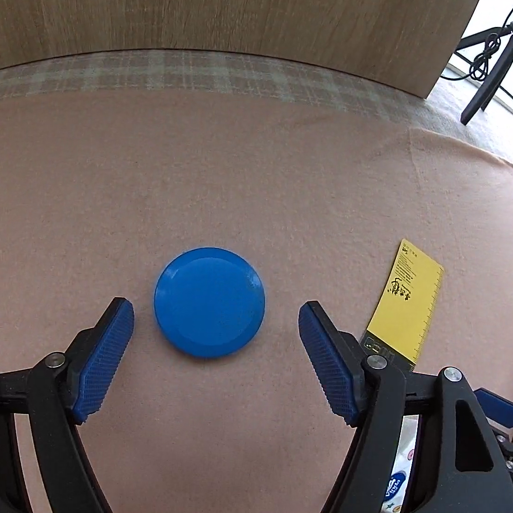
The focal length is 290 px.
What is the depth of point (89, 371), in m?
0.07
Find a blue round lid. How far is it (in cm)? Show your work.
Location: (208, 299)
Opposite edges: (153, 302), (264, 302)
Apparent size = 264 - 153 = 111 px
Actual size: about 4.9 cm
Distance = focal length * actual size / apparent size = 290 * 4.9 / 111 = 12.8 cm
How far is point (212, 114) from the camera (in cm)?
17.3
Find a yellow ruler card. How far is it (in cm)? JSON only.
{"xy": [402, 316], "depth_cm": 14.1}
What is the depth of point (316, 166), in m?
0.17
